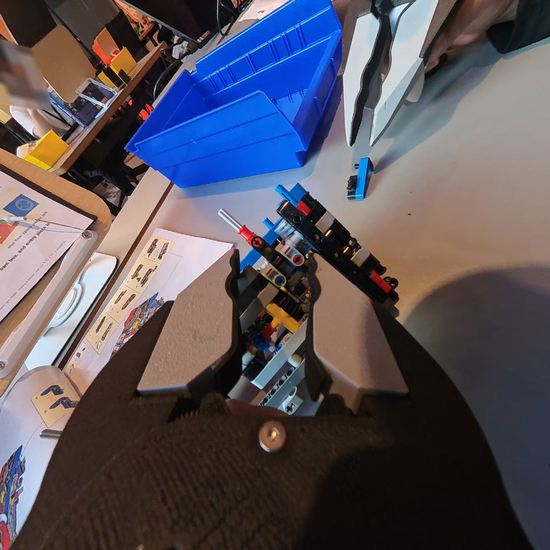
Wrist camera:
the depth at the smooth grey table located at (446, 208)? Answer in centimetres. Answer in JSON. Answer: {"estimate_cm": 18.7}
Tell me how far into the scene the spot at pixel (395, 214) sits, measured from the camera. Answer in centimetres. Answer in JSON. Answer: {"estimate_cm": 20.6}
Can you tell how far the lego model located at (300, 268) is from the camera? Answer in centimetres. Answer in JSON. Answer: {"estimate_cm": 14.1}
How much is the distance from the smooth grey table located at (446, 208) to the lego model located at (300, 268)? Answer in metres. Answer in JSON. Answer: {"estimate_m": 0.140}
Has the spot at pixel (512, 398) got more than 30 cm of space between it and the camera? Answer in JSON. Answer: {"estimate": false}
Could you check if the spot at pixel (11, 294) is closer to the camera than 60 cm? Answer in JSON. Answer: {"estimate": true}
